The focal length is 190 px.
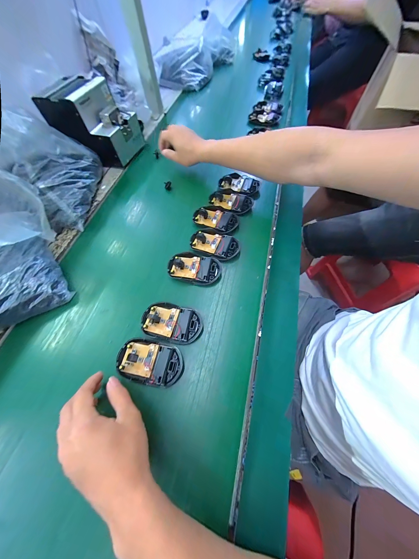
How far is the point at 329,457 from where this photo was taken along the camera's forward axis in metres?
0.35

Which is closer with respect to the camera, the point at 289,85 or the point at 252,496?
the point at 252,496

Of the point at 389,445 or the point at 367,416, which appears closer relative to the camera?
the point at 389,445

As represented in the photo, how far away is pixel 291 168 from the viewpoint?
1.055 ft

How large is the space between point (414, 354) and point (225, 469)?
0.25 metres

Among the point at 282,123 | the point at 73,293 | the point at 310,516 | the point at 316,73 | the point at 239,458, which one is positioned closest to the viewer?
the point at 239,458

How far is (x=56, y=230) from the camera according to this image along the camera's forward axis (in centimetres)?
42.0

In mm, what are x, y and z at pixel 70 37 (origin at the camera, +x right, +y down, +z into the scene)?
(-456, -793, 630)

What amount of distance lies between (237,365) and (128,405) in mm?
149

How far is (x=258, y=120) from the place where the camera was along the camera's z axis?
0.59 m

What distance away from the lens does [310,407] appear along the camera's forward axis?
375mm

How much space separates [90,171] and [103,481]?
22.22 inches

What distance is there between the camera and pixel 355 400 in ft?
0.85

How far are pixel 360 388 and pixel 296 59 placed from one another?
1.21m

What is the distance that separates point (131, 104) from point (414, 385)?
0.95 m

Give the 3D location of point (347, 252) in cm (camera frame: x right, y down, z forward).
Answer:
(49.1, -9.4, 70.6)

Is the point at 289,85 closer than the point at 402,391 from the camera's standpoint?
No

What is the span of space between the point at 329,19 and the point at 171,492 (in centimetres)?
208.2

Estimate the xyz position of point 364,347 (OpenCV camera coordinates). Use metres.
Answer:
(0.226, 0.100, 0.291)

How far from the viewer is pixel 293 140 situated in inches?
11.95

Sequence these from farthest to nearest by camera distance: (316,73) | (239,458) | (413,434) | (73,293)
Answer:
(316,73) → (73,293) → (239,458) → (413,434)

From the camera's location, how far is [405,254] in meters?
0.64

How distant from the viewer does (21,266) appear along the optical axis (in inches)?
12.40
